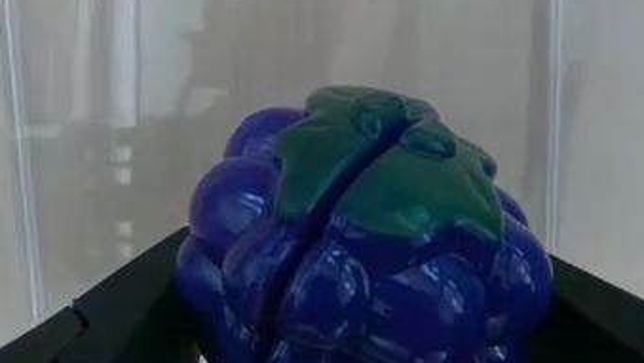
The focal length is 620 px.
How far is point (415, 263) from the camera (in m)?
0.070
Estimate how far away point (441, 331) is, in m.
0.068
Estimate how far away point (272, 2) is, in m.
0.130
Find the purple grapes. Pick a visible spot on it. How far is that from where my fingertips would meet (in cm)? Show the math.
Where the fingertips would meet: pixel (348, 262), depth ≈ 11.0 cm
Purple grapes: pixel (359, 280), depth ≈ 7.0 cm
Forward = object depth − fingertip depth = 7.0 − 11.0 = -4.0 cm
Right of the fingertips ≈ -0.2 cm
Down from the fingertips ≈ -0.5 cm
Straight-line distance = √(forward² + right² + down²) = √((-4.0)² + (-0.2)² + (-0.5)²) = 4.0 cm
